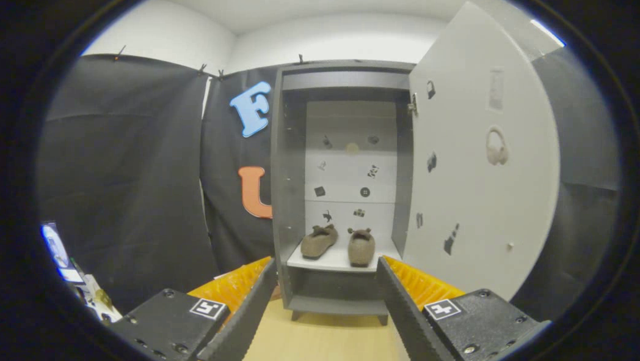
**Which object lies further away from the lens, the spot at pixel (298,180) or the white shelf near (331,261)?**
The spot at pixel (298,180).

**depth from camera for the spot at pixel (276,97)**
50.3 cm.

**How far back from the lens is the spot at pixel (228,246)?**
99.1 cm.

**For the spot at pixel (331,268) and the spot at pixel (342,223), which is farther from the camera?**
The spot at pixel (342,223).

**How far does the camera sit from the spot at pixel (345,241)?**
73.5 cm.

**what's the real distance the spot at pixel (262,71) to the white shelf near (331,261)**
126.7 cm.

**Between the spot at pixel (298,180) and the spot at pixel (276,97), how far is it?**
34.3 cm.

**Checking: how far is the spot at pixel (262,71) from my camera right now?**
107.3 cm.

